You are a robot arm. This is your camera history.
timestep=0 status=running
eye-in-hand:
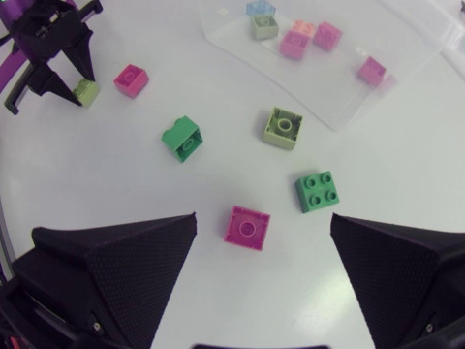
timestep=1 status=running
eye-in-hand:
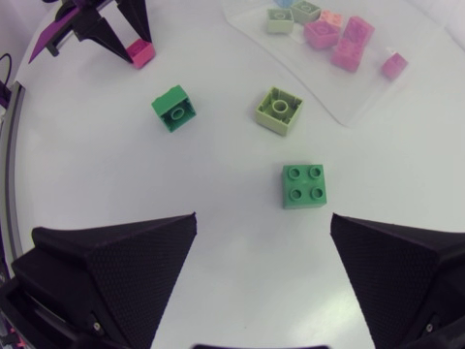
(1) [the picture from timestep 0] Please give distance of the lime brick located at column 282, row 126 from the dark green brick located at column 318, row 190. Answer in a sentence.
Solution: distance from the lime brick located at column 282, row 126 to the dark green brick located at column 318, row 190 is roughly 2.8 inches
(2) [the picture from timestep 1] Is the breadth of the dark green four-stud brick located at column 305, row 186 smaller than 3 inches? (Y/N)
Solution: Y
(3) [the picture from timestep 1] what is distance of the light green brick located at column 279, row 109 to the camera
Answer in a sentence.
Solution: The scene depth at the light green brick located at column 279, row 109 is 7.6 inches.
